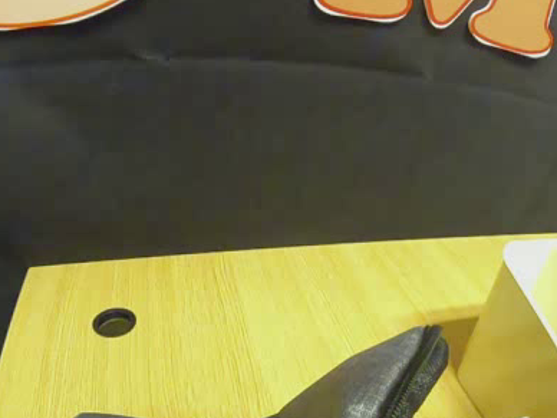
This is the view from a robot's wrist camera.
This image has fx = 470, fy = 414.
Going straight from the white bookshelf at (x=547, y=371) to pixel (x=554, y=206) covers 0.588 meters.
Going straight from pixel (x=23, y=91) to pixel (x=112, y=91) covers 0.107 meters.
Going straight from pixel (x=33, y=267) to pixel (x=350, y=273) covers 0.472 meters.
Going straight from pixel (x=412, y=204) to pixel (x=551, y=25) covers 0.401 meters.
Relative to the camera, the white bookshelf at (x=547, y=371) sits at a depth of 0.333 meters.
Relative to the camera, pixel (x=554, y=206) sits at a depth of 0.801 meters.
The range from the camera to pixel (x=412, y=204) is 0.712 meters.
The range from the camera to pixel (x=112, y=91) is 0.493 meters.
